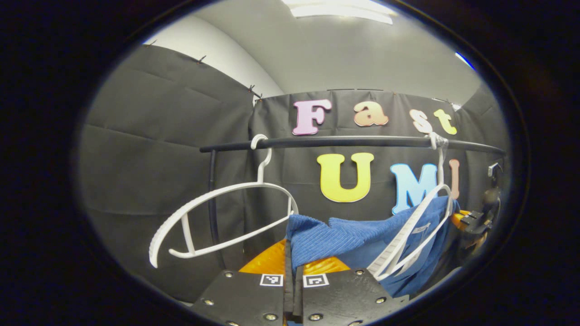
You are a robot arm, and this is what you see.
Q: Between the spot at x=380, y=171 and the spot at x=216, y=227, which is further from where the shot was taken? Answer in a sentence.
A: Between the spot at x=216, y=227 and the spot at x=380, y=171, the greater distance from the camera belongs to the spot at x=380, y=171.
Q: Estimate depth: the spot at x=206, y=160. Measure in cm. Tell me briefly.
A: The depth of the spot at x=206, y=160 is 76.9 cm.
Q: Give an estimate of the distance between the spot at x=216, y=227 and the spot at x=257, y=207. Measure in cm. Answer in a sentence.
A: The real-world distance between the spot at x=216, y=227 and the spot at x=257, y=207 is approximately 59.8 cm.
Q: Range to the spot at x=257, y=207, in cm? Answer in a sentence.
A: Relative to the camera, the spot at x=257, y=207 sits at a depth of 89.3 cm.
